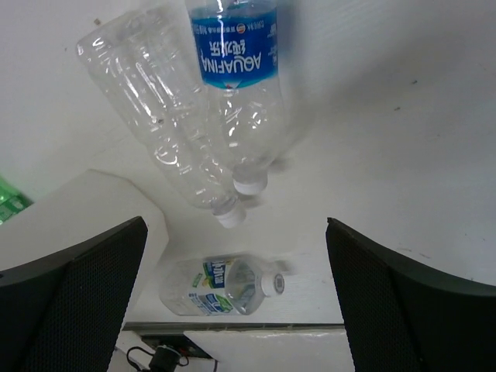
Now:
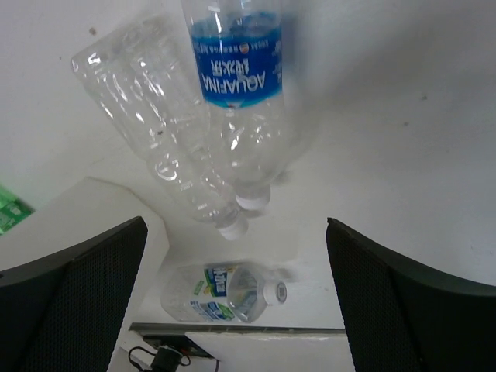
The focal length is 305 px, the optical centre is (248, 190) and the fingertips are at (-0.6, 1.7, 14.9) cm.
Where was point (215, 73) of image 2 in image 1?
[213, 53]
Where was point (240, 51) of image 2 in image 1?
[237, 31]
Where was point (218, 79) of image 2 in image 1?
[216, 59]
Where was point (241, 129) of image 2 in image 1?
[238, 108]
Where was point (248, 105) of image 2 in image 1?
[245, 85]
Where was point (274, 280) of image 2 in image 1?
[272, 272]
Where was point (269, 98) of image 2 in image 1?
[265, 79]
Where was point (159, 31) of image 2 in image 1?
[161, 20]
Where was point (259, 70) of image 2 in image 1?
[255, 51]
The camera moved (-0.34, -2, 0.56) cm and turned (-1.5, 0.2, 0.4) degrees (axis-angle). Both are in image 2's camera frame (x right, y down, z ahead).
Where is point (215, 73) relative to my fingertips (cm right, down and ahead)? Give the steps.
Match in image 1: (213, 53)
Lens distortion: small
Without the rotation = (213, 53) rotated by (1.5, -0.2, -0.4) degrees = (210, 43)
Parallax in y = 43 - 73 = -30 px
Pixels from centre = 43 - 190 = -147 px
Depth = (focal length * move down - pixels from centre * move ahead) / parallax = (305 * (-2) - (-147) * 0.56) / (-30) = (-610 - (-82.32)) / (-30) = -527.68 / (-30) = 17.6 cm
Right of the camera = (x - centre x) * depth / focal length = (215 - 248) * 17.6 / 305 = -1.9 cm
Down from the camera = (y - centre y) * depth / focal length = (73 - 190) * 17.6 / 305 = -6.8 cm
From the fingertips = (right, down, depth) - fingertips = (-1.9, -6.8, 17.6) - (-0.6, 1.7, 14.9) = (-1.3, -8.5, 2.7) cm
Between the fingers? no
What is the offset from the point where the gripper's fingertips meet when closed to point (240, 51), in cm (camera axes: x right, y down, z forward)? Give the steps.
Match in image 1: (237, 31)
Lens distortion: small
Without the rotation = (237, 31) rotated by (1.5, -0.2, -0.4) degrees = (235, 21)
Parallax in y = 21 - 51 = -30 px
Pixels from centre = 21 - 190 = -169 px
Depth = (focal length * move down - pixels from centre * move ahead) / parallax = (305 * (-2) - (-169) * 0.56) / (-30) = (-610 - (-94.64)) / (-30) = -515.36 / (-30) = 17.2 cm
Right of the camera = (x - centre x) * depth / focal length = (240 - 248) * 17.2 / 305 = -0.5 cm
Down from the camera = (y - centre y) * depth / focal length = (51 - 190) * 17.2 / 305 = -7.8 cm
From the fingertips = (right, down, depth) - fingertips = (-0.5, -7.8, 17.2) - (-0.6, 1.7, 14.9) = (0.1, -9.5, 2.3) cm
Between the fingers? no
